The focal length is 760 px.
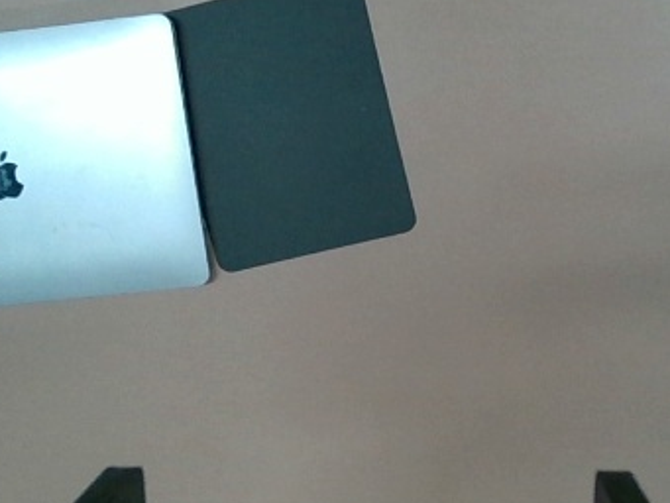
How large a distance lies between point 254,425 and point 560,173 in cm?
32.6

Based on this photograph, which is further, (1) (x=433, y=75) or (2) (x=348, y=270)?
(2) (x=348, y=270)

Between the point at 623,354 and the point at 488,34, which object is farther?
the point at 623,354

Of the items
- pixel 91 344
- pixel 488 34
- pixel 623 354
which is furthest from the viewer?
pixel 91 344

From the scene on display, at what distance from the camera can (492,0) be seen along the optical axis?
56.4 cm

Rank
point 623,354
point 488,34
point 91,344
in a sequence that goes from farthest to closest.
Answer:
point 91,344 > point 623,354 > point 488,34

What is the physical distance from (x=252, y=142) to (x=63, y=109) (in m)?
0.14

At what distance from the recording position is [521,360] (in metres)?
0.62

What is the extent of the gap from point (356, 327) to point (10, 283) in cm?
27.8

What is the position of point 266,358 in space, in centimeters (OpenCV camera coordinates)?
(-5.5, 8.7, 63.9)

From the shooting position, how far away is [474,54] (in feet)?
1.88

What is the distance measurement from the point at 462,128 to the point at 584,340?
200mm

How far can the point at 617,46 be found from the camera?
1.838 feet

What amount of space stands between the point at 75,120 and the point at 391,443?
1.183 ft

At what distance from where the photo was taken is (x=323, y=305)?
625 mm

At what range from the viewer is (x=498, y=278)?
606 millimetres

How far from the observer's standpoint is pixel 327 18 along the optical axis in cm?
57.8

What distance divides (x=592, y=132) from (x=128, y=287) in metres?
0.39

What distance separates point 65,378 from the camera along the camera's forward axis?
25.98 inches

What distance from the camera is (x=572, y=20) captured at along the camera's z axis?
22.06 inches

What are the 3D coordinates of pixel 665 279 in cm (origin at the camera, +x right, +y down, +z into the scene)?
(26.7, 2.3, 59.2)

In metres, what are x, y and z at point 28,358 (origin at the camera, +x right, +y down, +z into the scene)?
(-0.251, 0.088, 0.660)

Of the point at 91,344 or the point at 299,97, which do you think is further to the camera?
the point at 91,344
